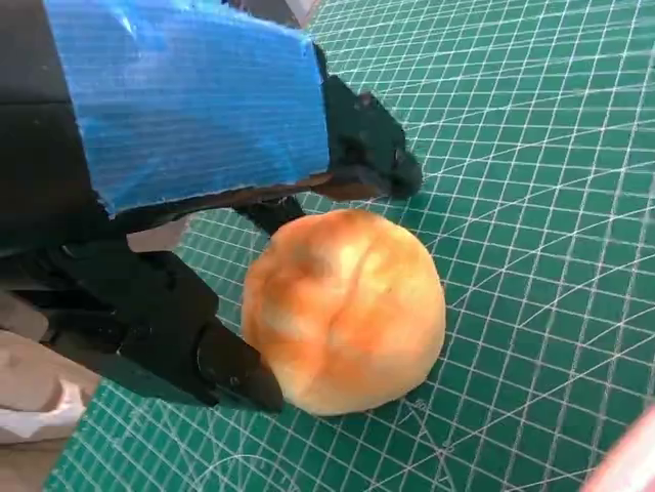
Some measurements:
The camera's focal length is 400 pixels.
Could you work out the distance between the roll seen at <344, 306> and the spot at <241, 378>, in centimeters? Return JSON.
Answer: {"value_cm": 4}
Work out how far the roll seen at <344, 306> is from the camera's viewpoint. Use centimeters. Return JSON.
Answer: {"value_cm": 12}
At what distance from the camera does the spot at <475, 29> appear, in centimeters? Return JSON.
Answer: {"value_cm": 21}
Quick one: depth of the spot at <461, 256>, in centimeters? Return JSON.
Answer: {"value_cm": 16}
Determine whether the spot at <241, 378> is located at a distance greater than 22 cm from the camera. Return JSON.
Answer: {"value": false}
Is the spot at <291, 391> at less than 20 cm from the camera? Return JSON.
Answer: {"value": true}
